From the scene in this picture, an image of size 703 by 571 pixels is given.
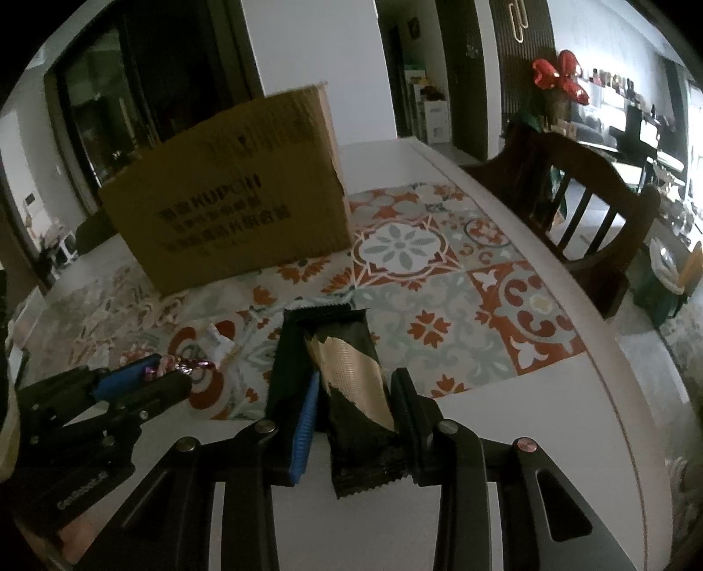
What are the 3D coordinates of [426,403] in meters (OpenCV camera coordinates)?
(0.025, 0.035, 0.088)

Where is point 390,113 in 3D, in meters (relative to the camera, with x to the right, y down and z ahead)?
(0.172, -0.936, 1.099)

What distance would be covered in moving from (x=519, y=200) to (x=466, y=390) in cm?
48.0

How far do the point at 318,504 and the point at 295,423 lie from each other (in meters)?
0.070

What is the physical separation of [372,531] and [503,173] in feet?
1.928

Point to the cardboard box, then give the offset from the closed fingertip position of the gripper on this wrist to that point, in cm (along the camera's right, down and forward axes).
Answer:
(229, 198), offset (-10.5, -12.2, 6.4)

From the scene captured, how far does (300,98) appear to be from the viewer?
14.5cm

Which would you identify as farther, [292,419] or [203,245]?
[203,245]

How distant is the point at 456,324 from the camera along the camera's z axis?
17.2 centimetres

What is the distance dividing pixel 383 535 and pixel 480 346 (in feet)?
0.404

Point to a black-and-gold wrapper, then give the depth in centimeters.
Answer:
[352,374], 11.8 centimeters

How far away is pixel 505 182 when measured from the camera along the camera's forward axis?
453 millimetres

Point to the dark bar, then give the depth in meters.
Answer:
[292, 352], 0.163 meters

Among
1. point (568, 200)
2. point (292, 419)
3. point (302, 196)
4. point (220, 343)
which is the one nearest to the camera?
point (292, 419)

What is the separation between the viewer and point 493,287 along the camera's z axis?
18.8 cm

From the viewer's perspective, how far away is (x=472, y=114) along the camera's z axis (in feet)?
6.978

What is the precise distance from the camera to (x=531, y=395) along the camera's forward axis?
0.415 feet

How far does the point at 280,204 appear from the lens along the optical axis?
0.205 meters

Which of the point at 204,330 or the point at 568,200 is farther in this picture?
the point at 568,200

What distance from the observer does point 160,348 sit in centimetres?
20.3
